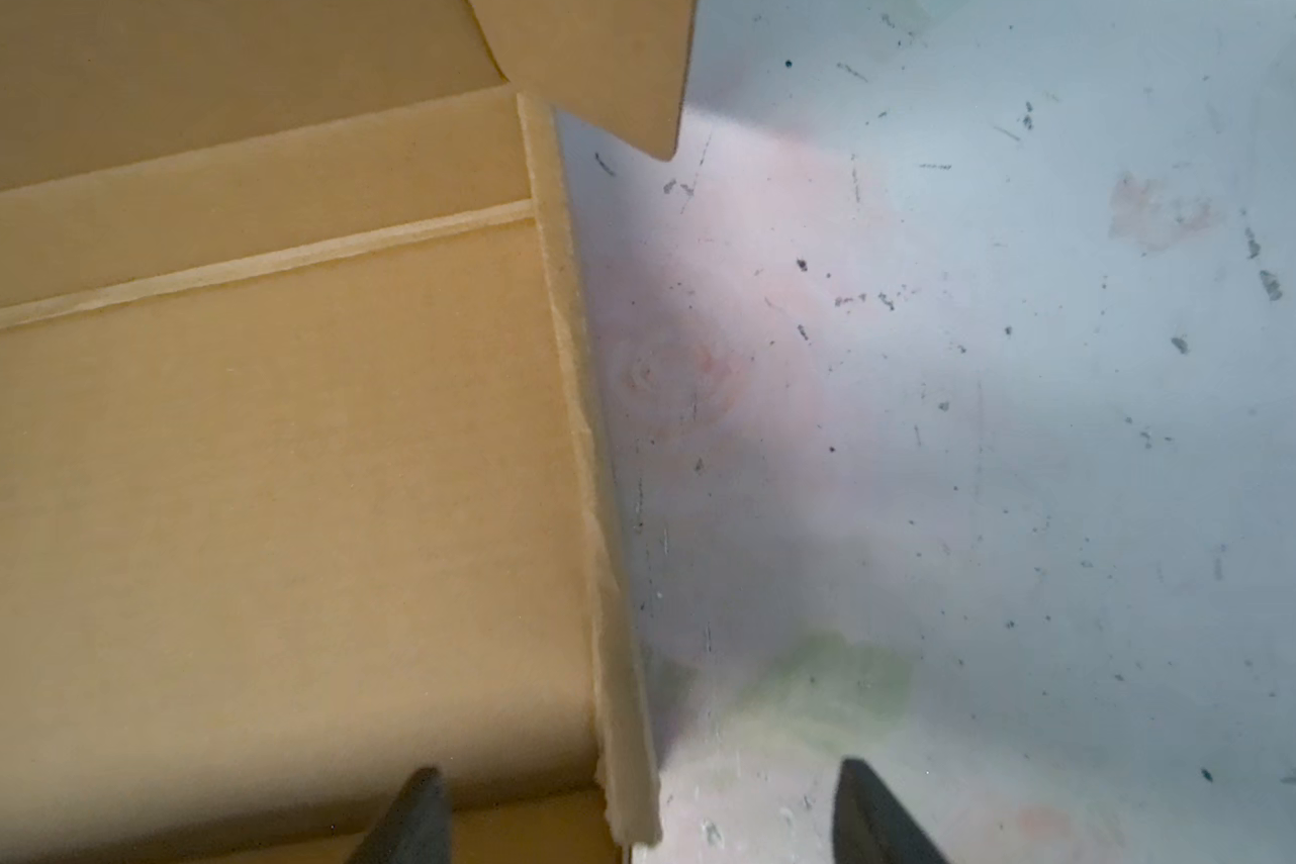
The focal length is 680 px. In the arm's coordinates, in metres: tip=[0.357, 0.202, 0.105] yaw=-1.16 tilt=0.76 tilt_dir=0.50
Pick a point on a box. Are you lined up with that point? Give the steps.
Box: at (131, 525)
Going straight down, the gripper lands at: (655, 710)
Offset right in the image ~ -0.156 m
Offset up in the image ~ 0.045 m
Image right, in the arm's axes = (cos(yaw), sin(yaw)) = (cos(-1.16), sin(-1.16)) = (0.399, -0.917)
Image up, in the arm's axes = (-sin(yaw), cos(yaw)) = (0.917, 0.399)
Move = offset right * image right + offset up * image up = -0.156 * (0.399, -0.917) + 0.045 * (0.917, 0.399) = (-0.021, 0.161) m
Target = tip + move = (0.357, 0.202) + (-0.021, 0.161) = (0.336, 0.363) m
Length of the move = sqrt((-0.021)**2 + 0.161**2) = 0.162 m
Lined up (within 0.02 m)? 0.162 >= 0.02, so no
